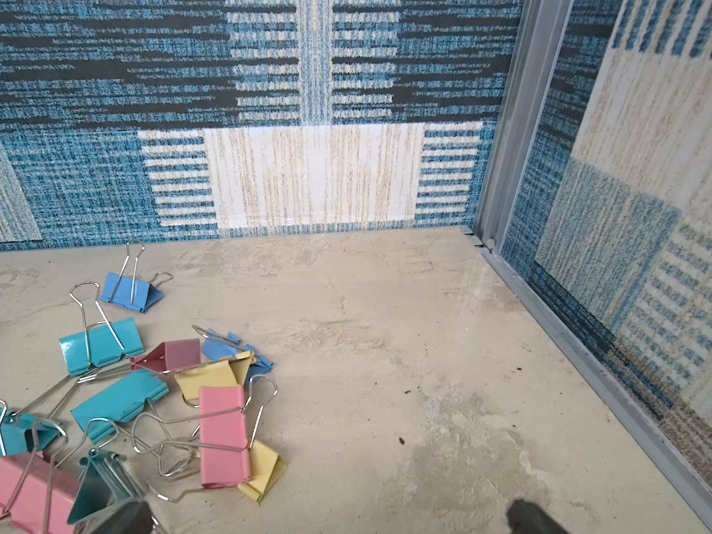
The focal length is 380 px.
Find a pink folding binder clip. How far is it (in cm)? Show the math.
Location: (225, 465)
Endpoints: (200, 437), (246, 436)
Apparent size = √((246 − 200)² + (437 − 436)²) = 46 px
Real size ≈ 2.5 cm
Depth = focal length × real size ÷ apparent size = 380 × 2.5 ÷ 46 = 20.7 cm
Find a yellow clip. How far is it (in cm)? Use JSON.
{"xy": [266, 463], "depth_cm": 21.1}
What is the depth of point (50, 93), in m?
0.383
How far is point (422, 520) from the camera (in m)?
0.203
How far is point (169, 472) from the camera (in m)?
0.223
